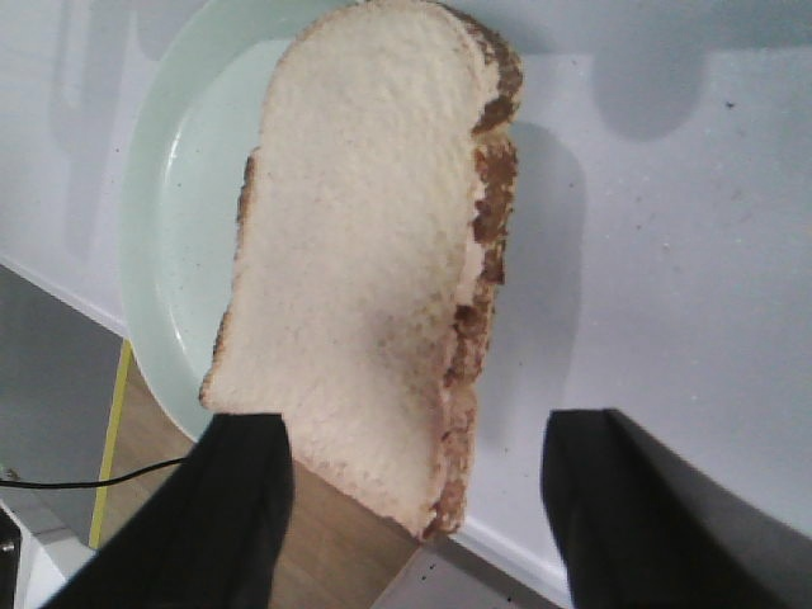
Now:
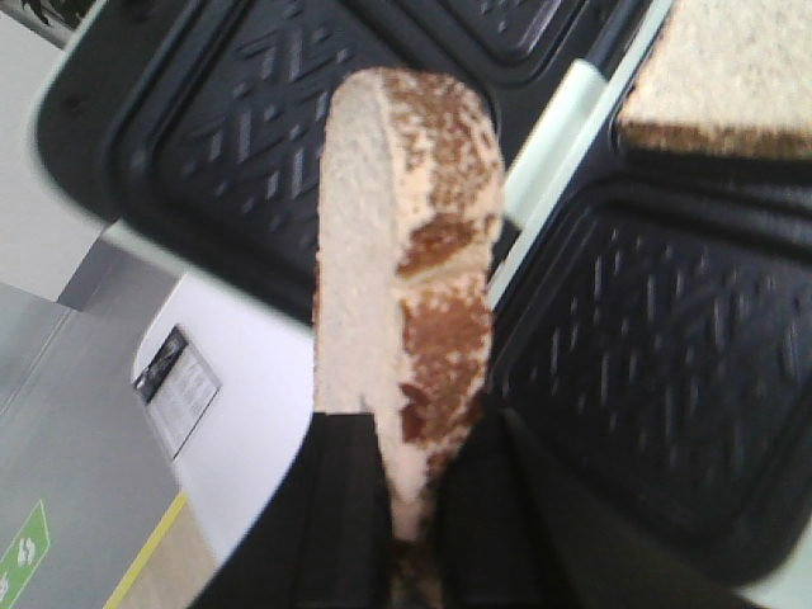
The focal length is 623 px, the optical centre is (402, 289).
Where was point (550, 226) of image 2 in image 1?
out of view
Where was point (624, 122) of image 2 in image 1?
out of view
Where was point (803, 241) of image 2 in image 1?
out of view
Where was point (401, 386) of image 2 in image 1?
moved
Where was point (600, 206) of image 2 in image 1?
out of view
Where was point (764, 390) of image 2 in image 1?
out of view
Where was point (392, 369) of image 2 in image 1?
moved
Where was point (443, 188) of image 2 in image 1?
moved
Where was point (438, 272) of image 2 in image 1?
moved
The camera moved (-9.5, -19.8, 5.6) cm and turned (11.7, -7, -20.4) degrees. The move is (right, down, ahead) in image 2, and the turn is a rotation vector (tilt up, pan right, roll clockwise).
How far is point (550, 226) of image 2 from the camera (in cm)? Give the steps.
Same point in image 1: out of view, so can't triangulate
Estimated depth ≈ 28.5 cm
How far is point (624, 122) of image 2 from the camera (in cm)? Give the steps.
Same point in image 1: out of view, so can't triangulate
Estimated depth ≈ 26.5 cm
